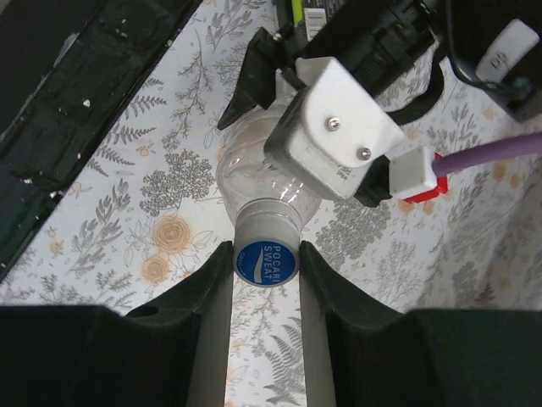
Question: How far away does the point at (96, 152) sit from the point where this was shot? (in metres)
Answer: 0.329 m

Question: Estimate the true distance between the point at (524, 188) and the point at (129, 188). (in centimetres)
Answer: 58.0 cm

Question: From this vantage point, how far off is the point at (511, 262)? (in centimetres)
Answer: 53.1 cm

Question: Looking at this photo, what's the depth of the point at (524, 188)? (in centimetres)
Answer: 52.5 cm

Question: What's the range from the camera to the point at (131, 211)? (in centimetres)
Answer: 34.5 cm

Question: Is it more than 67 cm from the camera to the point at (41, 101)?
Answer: No

